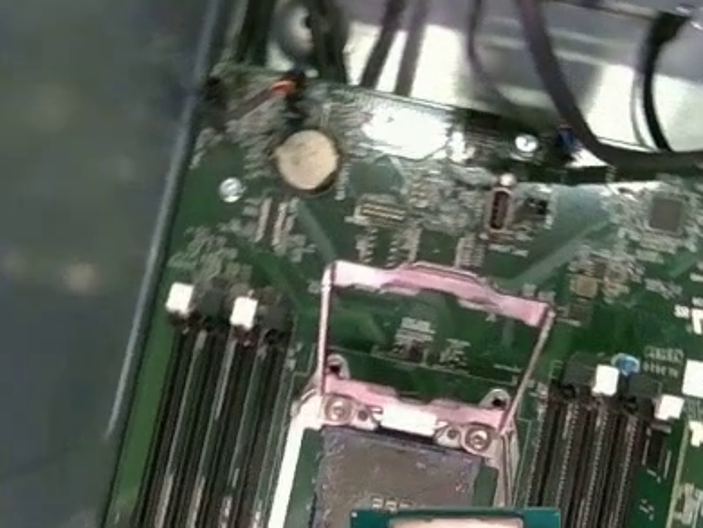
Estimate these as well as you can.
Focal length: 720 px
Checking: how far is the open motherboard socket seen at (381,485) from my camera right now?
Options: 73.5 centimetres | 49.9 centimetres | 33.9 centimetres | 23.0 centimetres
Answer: 23.0 centimetres
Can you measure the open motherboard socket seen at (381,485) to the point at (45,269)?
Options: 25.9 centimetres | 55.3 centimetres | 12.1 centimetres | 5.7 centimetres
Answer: 12.1 centimetres
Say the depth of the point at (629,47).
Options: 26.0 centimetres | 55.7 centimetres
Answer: 26.0 centimetres
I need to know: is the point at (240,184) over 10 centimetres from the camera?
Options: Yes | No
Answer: Yes
